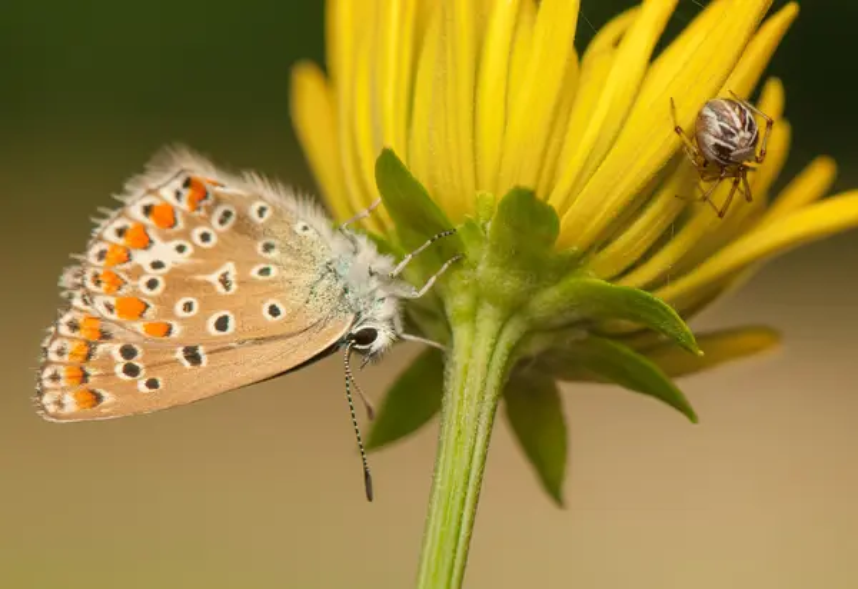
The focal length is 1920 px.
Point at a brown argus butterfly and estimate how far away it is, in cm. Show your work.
Location: (213, 296)
Edge pixels: (45, 339), (454, 259)
Size in pixels = sqrt((454 - 45)^2 + (339 - 259)^2) = 417 px
Real size ≈ 1.8 cm
Depth = focal length * real size / size in pixels = 1920 * 1.8 / 417 = 8.3 cm
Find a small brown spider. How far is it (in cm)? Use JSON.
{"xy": [725, 145], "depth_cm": 7.5}
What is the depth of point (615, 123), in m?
0.077
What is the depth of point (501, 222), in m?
0.079
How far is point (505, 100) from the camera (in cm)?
7.9
